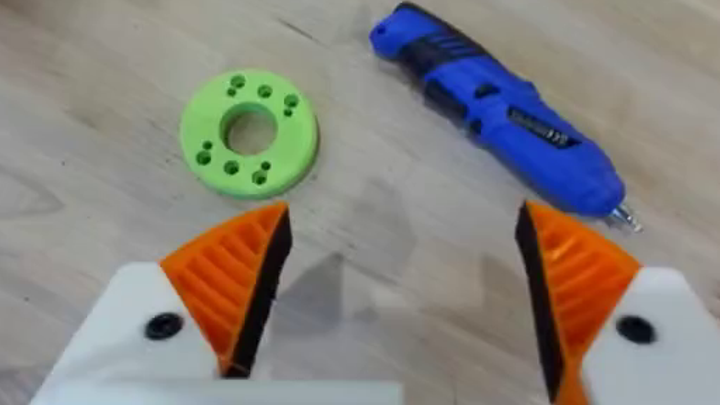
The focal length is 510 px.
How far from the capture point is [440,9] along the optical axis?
394mm

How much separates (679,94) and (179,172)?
1.243ft

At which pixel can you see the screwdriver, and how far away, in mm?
[501,106], 336 mm

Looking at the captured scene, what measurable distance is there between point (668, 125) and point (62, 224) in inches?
17.25

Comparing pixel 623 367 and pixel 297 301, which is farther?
pixel 297 301

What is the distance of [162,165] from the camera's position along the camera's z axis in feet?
1.175

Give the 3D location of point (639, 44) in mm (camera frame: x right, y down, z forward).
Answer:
(222, -126, 395)

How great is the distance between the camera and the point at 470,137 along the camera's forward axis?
0.372m

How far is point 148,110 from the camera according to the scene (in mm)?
366

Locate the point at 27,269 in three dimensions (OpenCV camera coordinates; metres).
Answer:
(-0.212, 0.043, 0.341)

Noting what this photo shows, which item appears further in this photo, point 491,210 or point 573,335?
point 491,210

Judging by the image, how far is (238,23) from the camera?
1.256ft

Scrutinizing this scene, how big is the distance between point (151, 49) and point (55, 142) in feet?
0.298

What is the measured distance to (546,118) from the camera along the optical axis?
334 millimetres

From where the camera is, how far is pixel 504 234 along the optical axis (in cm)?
35.9

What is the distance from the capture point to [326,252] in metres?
0.351

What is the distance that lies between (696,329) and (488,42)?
294mm
